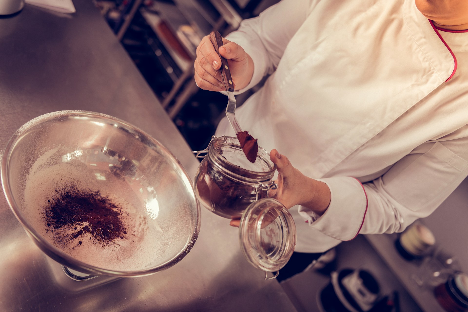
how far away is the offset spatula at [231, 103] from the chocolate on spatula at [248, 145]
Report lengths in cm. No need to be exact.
Approximately 10 centimetres
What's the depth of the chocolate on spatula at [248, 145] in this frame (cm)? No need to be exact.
Approximately 49 centimetres
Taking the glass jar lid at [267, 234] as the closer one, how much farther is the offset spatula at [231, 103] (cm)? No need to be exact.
Approximately 11 centimetres
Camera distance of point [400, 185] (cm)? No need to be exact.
Approximately 66 centimetres
